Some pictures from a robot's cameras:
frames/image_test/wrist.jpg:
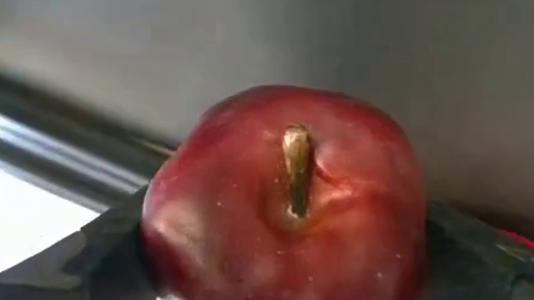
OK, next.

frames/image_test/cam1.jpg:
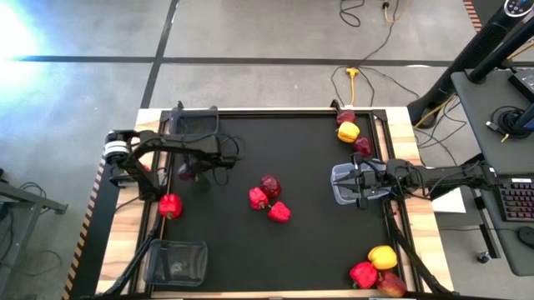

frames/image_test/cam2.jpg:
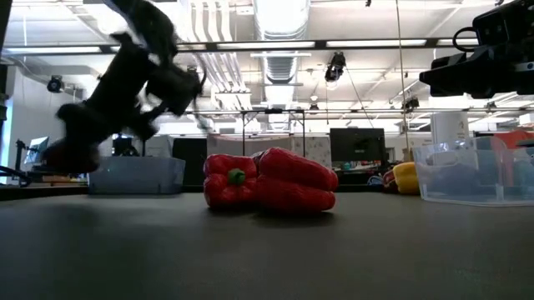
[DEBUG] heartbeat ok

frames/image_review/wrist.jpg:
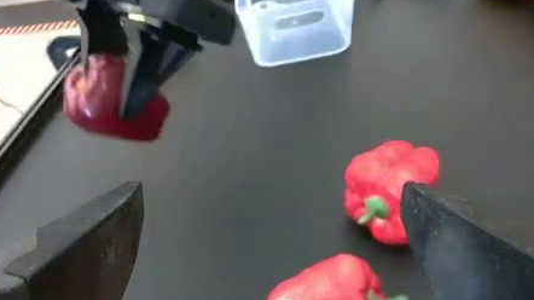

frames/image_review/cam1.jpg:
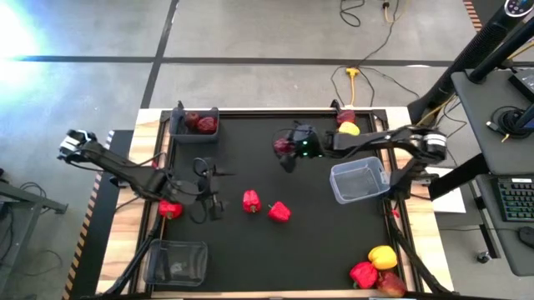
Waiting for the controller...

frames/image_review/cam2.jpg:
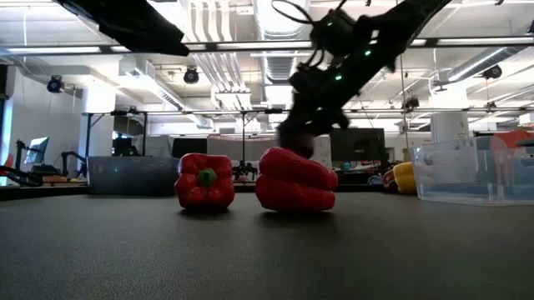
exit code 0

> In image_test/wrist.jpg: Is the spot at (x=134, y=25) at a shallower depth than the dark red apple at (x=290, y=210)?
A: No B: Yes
A
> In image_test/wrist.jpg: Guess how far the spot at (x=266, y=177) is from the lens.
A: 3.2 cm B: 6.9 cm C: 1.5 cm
B
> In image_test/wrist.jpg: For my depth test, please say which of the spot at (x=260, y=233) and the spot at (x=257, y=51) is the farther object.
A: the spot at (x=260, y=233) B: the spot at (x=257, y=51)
B
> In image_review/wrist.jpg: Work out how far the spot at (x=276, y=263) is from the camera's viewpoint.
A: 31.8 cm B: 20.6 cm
A
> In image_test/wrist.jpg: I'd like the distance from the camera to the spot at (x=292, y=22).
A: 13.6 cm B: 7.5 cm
A
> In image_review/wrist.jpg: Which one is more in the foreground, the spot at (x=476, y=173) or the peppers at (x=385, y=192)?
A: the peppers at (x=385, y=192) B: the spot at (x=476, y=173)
A
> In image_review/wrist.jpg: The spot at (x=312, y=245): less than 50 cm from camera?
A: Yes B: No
A
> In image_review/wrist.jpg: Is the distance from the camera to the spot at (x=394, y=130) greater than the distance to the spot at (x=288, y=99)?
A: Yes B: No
B
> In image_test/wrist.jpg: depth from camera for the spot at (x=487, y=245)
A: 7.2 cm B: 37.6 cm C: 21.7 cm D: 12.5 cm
A
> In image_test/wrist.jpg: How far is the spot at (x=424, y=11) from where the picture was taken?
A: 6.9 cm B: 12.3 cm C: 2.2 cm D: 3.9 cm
B
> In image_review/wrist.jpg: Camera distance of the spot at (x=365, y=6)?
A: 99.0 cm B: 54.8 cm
B
